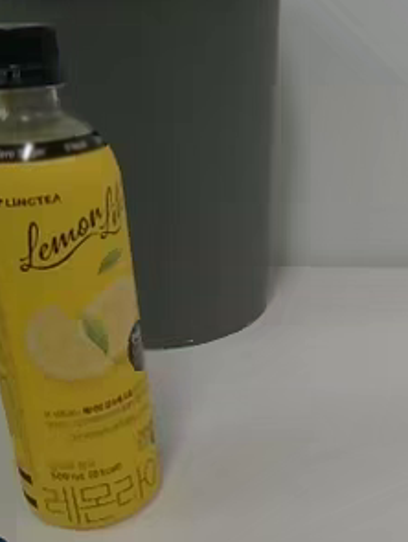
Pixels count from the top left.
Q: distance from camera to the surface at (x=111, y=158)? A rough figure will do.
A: 29 centimeters
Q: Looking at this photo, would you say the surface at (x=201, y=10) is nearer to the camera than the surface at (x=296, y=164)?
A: Yes
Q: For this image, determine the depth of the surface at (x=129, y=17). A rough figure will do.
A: 40 centimeters
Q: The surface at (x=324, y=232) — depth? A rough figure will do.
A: 61 centimeters
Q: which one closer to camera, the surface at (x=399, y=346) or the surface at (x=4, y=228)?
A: The surface at (x=4, y=228)
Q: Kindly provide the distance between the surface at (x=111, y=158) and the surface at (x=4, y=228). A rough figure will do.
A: 5 centimeters
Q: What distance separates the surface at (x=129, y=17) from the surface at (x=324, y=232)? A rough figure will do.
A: 27 centimeters
